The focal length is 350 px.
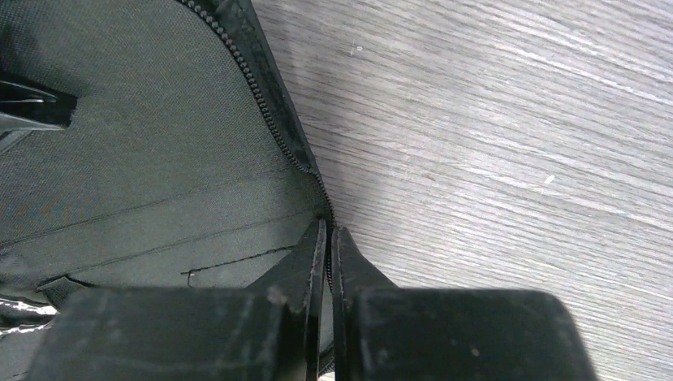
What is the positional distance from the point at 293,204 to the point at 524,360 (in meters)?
0.120

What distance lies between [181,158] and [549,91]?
0.464 ft

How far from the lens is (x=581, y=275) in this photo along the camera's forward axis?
161 mm

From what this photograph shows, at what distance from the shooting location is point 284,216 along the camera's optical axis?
0.482ft

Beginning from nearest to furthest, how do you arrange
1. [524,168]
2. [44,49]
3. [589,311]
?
[44,49] < [524,168] < [589,311]

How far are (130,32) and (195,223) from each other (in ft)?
0.244

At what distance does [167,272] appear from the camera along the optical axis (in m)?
0.158

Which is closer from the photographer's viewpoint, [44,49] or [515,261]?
[44,49]

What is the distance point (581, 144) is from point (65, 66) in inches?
7.60

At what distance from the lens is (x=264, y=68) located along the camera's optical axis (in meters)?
0.121

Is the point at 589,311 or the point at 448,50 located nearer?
the point at 448,50

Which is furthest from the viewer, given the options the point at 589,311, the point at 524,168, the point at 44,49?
the point at 589,311

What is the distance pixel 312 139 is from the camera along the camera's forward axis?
0.139m

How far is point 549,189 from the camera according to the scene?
0.476ft

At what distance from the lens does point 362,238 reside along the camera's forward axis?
15.5 centimetres

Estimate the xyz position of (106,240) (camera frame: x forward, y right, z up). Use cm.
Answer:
(15.0, -10.0, -2.2)

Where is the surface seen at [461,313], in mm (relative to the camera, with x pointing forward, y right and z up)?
(33, 12, -11)

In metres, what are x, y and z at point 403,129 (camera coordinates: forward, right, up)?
(0.137, 0.026, 0.024)

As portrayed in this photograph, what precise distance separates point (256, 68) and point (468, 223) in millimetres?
106

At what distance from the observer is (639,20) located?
4.78 inches

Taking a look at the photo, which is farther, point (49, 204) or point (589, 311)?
point (589, 311)

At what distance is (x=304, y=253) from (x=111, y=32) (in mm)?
98

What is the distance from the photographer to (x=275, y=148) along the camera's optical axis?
0.134 m
